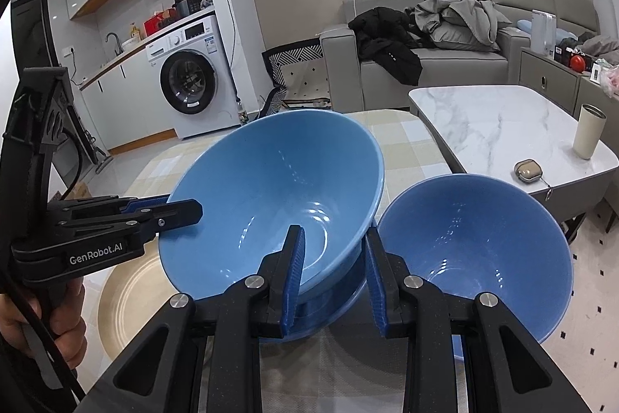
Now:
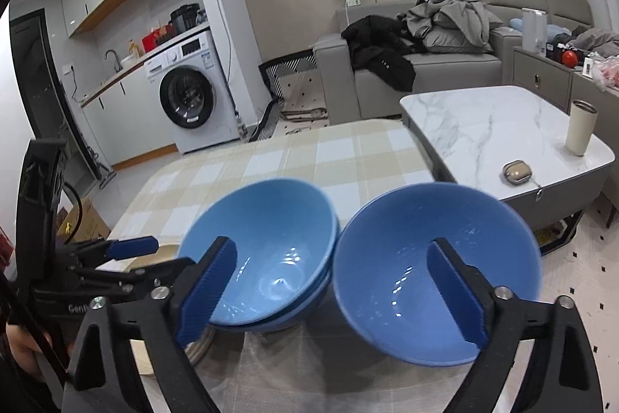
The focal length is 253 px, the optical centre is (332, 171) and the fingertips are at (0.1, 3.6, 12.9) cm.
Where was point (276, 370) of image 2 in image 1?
[294, 376]
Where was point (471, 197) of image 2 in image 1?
[505, 191]
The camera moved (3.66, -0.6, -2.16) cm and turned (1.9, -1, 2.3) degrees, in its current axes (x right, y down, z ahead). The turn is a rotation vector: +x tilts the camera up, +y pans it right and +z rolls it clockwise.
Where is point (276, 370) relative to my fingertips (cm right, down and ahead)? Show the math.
Match in image 1: (294, 376)
Lens distortion: too large to triangulate
Depth ~ 21.0 cm
Right of the camera ~ -6.2 cm
Down from the camera ~ 22.0 cm
From the fingertips = (right, down, depth) - fingertips = (-6.2, 22.0, 21.0) - (0.1, 3.6, 12.9) = (-6.3, 18.4, 8.1) cm
Between the fingers? no
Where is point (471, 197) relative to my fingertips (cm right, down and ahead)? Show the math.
Match in image 1: (505, 191)
Lens distortion: too large to triangulate
Depth ~ 23.8 cm
Right of the camera ~ 14.8 cm
Down from the camera ~ 2.8 cm
From the fingertips = (right, down, depth) - fingertips = (14.8, 2.8, 23.8) - (0.1, 3.6, 12.9) = (14.7, -0.8, 10.9) cm
Between the fingers? no
